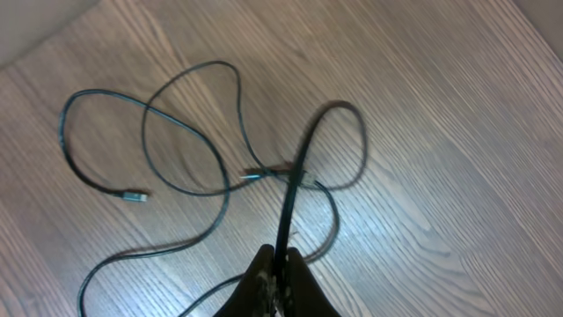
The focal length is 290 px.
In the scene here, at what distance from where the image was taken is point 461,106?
35.6 centimetres

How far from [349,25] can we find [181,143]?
0.256 m

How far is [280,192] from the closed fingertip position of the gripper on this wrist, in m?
0.255

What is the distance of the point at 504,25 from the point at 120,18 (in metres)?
0.484

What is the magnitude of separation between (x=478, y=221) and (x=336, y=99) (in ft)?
0.763

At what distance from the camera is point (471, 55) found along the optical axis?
1.176 ft

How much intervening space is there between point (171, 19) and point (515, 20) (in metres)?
0.434

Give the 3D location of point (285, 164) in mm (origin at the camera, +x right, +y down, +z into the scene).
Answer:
(4, 6, 351)

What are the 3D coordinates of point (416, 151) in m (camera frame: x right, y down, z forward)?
(0.167, -0.010, 0.354)

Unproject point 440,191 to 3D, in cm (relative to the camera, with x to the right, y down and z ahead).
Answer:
(19.6, 4.0, 35.3)

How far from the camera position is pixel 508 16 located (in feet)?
1.182

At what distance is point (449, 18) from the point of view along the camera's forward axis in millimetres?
359

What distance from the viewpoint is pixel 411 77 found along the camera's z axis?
1.171 ft

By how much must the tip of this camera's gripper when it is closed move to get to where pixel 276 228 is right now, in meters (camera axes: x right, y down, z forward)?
(-0.006, 0.051, 0.254)

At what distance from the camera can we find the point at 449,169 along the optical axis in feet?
1.162

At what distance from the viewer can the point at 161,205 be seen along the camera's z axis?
1.143 ft

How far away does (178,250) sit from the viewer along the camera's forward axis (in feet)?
1.134

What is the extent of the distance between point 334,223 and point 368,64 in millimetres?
201

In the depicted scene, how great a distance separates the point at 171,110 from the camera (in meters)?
0.351

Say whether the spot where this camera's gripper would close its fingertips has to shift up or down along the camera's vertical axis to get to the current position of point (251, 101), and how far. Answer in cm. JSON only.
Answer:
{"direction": "up", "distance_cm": 10.4}

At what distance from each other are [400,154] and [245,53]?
23.0 centimetres

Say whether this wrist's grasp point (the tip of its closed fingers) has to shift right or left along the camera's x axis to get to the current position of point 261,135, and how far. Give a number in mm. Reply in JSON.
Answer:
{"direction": "left", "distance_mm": 24}
